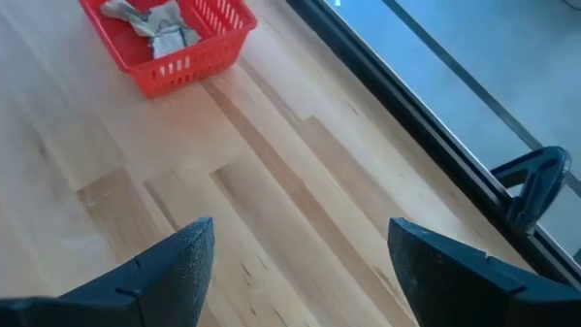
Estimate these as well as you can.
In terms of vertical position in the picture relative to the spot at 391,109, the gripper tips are further down.
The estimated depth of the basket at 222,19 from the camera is 284 millimeters.
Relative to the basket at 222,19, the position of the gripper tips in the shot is lower.
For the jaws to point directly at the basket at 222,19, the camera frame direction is up.
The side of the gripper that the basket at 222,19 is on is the left.
